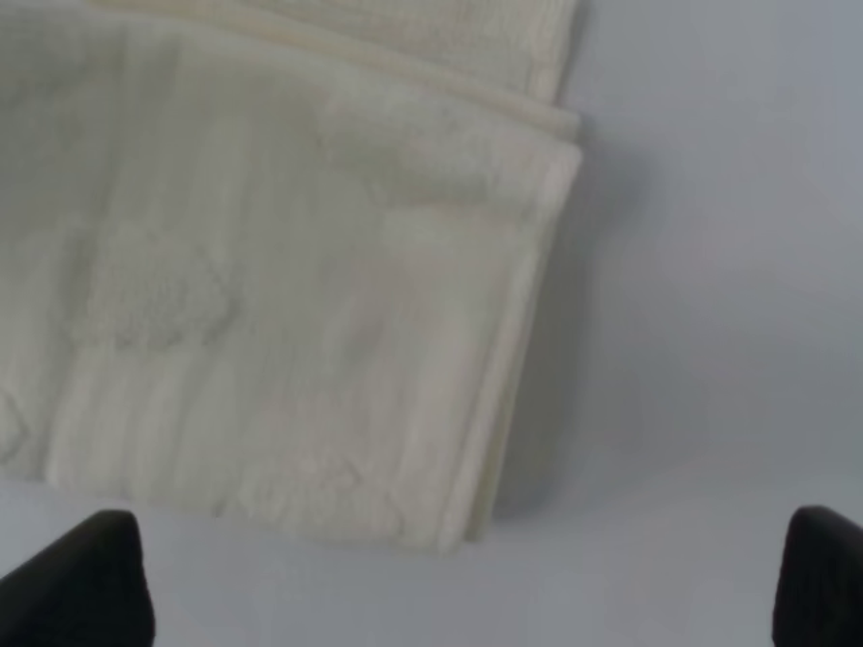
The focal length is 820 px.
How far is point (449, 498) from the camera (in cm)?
20.6
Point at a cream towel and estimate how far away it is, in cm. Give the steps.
Position in the image: (274, 250)
Opposite edges: (206, 512), (296, 49)
Size in pixels = √((296 − 206)² + (512 − 49)²) = 472 px
Actual size ≈ 11.5 cm
Depth = focal length × actual size / size in pixels = 820 × 11.5 / 472 = 20.0 cm
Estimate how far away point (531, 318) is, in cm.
20.5
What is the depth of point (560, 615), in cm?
23.7
